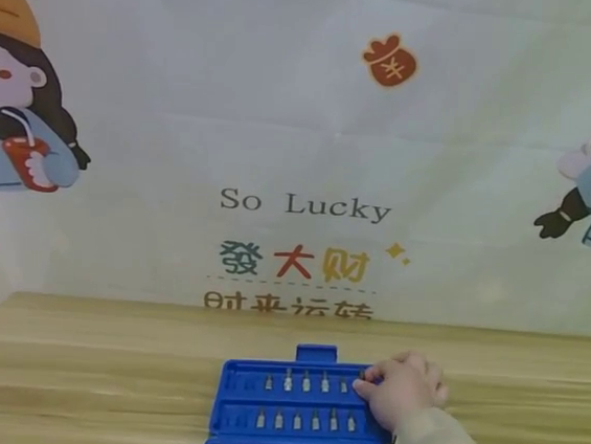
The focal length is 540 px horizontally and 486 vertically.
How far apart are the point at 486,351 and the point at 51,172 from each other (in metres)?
0.64

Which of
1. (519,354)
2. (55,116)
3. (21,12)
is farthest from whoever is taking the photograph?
(519,354)

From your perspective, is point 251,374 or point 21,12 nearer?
point 21,12

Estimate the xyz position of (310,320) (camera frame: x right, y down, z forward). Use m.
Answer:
(0.024, 0.157, 0.809)

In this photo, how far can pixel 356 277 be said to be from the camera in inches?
29.77

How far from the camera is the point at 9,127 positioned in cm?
68.5

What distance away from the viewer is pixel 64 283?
812 millimetres

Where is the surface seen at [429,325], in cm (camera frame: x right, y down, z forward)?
(19.7, 16.6, 79.8)

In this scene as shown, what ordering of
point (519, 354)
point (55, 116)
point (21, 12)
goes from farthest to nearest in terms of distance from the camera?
point (519, 354)
point (55, 116)
point (21, 12)

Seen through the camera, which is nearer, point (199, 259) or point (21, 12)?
point (21, 12)

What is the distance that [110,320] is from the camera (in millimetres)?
789

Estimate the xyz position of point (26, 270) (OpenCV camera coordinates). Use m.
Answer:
(-0.375, 0.072, 0.789)

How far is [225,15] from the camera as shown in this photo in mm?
538

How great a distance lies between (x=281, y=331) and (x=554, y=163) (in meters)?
0.44

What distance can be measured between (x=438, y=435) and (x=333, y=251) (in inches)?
11.52

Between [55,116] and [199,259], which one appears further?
[199,259]

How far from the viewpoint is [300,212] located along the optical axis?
68.6 centimetres

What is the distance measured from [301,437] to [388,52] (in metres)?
0.46

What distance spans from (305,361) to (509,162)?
369 mm

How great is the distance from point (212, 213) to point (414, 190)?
25.6cm

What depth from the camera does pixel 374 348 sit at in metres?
0.74

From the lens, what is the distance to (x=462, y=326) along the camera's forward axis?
2.606 feet

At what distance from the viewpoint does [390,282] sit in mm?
754
